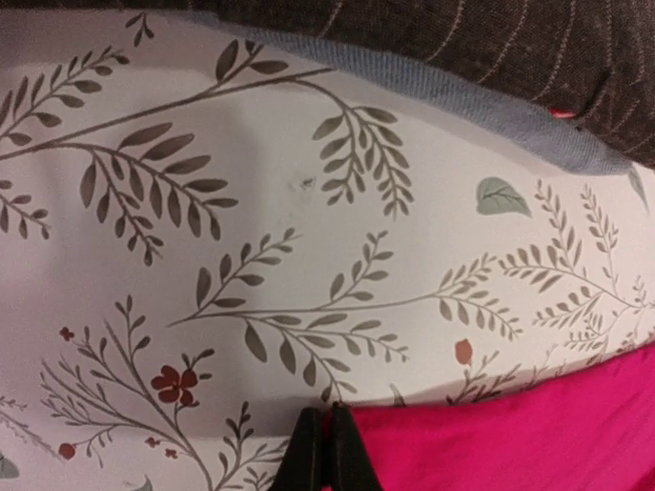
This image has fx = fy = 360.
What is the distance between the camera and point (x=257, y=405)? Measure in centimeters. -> 9.1 cm
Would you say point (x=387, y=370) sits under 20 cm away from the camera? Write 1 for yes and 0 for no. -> 1
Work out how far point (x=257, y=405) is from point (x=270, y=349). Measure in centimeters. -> 1.8 cm
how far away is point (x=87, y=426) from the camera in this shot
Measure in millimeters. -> 81 mm
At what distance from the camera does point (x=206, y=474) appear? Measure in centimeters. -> 9.2 cm
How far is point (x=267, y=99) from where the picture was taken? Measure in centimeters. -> 7.8 cm
